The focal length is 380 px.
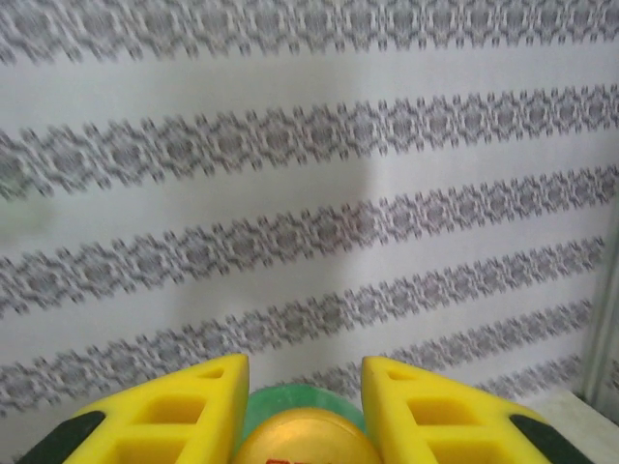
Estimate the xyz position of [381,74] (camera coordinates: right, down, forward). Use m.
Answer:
(0.103, -0.210, 0.496)

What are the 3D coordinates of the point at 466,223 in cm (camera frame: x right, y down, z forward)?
(26.3, -1.8, 61.1)

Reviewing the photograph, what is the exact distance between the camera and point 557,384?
0.817 m

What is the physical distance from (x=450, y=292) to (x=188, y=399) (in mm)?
636

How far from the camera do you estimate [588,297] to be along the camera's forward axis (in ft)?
2.486

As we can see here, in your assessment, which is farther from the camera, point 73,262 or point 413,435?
point 73,262

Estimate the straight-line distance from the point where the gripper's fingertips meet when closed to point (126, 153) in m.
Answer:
0.413

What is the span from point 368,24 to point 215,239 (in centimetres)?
33.2

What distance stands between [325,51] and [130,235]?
0.328m

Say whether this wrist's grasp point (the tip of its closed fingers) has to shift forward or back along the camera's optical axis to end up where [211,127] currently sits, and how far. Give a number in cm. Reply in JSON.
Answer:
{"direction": "forward", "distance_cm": 35.8}

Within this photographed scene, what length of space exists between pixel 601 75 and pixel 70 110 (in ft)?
2.494

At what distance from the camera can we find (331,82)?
47.9 cm

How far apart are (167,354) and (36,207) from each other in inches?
9.67

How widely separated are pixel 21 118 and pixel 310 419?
456 mm

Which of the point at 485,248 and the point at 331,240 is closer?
the point at 331,240

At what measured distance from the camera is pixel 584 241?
0.704m

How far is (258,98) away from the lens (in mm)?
459

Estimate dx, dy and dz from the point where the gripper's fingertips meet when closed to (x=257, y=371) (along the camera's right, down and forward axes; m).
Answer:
(-0.069, 0.172, 0.480)

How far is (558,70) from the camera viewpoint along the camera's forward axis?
574 millimetres

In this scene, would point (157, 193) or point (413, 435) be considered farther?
point (157, 193)

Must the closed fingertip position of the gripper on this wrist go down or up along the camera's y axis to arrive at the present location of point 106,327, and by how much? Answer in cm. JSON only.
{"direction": "down", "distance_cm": 8.3}

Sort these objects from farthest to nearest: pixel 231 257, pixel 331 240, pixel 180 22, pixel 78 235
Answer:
pixel 331 240
pixel 231 257
pixel 78 235
pixel 180 22

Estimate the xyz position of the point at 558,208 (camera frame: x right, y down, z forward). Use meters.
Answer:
(0.448, -0.047, 0.661)

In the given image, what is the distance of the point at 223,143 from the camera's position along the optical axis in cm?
46.2

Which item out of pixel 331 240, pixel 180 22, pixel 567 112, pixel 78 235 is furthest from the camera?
pixel 567 112

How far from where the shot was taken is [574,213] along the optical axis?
0.675 meters

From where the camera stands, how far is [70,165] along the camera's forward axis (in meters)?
0.417
